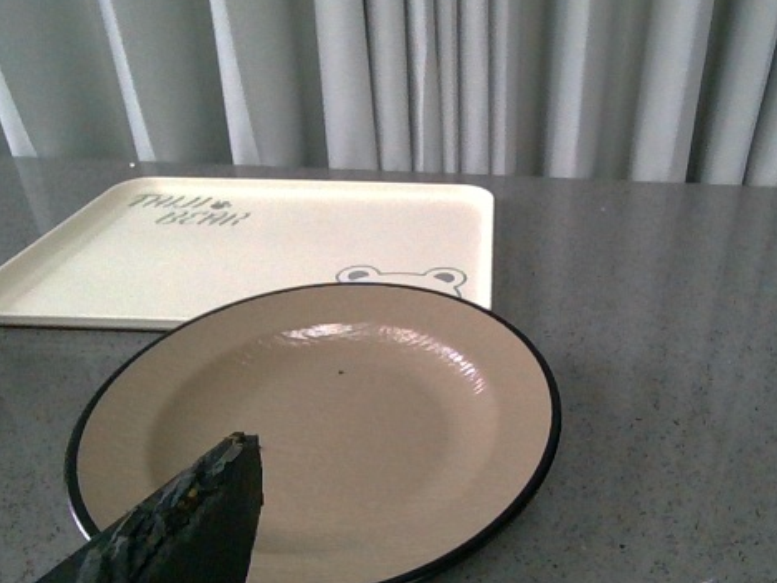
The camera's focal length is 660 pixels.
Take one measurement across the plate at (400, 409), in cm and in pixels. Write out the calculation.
Actual size ≈ 20.8 cm
Opposite edges: (67, 477), (557, 416)
Apparent size = √((557 - 67)² + (477 - 416)²) = 494 px
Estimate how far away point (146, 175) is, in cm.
69.4
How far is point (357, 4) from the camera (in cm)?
63.5
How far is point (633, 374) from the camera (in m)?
0.410
